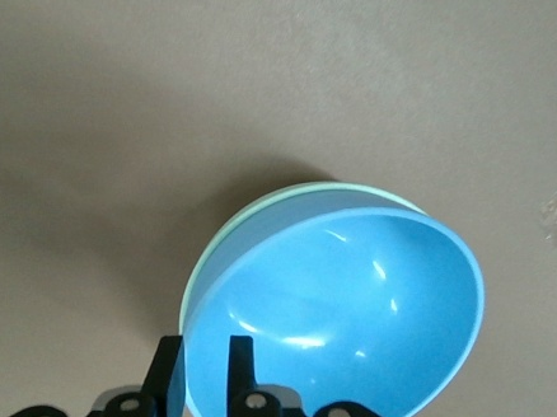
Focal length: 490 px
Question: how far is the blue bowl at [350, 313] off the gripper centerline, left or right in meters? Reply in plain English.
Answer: Relative to the jaws, the side-to-side position of the blue bowl at [350, 313] is 0.070 m right.

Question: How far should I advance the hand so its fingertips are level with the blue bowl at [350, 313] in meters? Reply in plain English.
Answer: Counting only the direction the gripper points, the blue bowl at [350, 313] is ahead of the jaw tips by 0.097 m.

